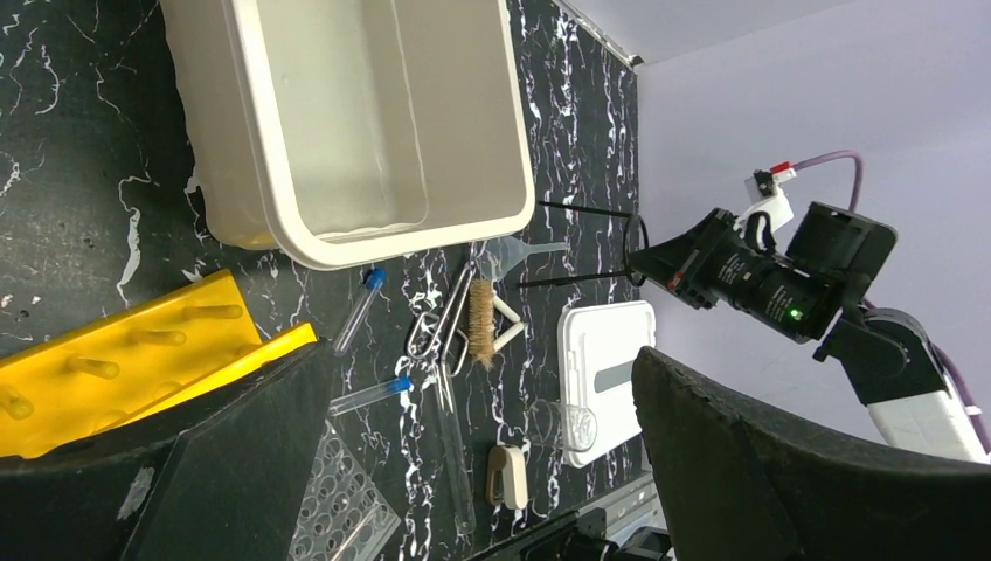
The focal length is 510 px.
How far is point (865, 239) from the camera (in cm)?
41.2
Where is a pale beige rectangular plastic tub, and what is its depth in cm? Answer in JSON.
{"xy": [348, 94], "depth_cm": 43.9}
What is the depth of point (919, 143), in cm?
68.3
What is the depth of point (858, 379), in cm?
41.4
